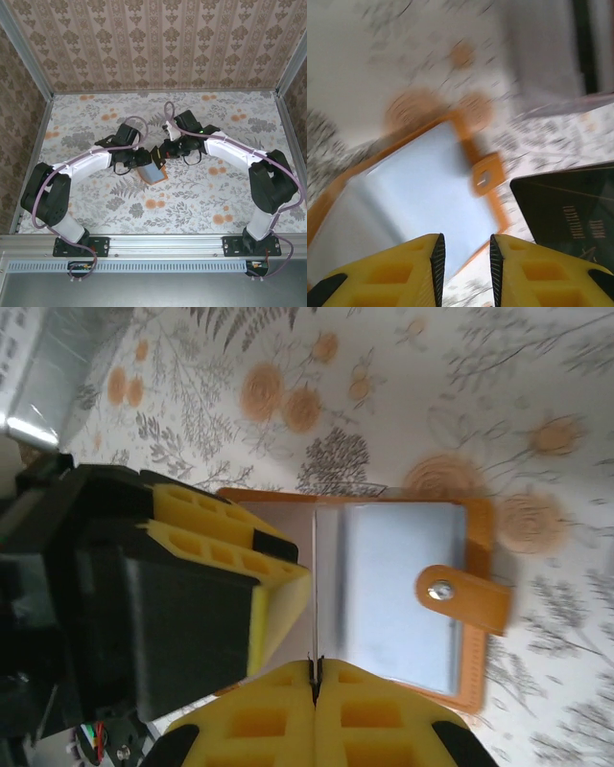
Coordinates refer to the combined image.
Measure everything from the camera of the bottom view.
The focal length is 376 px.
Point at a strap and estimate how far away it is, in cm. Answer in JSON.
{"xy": [465, 600], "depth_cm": 16.1}
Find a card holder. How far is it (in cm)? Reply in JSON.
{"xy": [478, 548], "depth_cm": 17.5}
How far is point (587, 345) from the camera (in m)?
0.152
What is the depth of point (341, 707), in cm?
6.8
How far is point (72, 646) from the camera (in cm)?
10.0
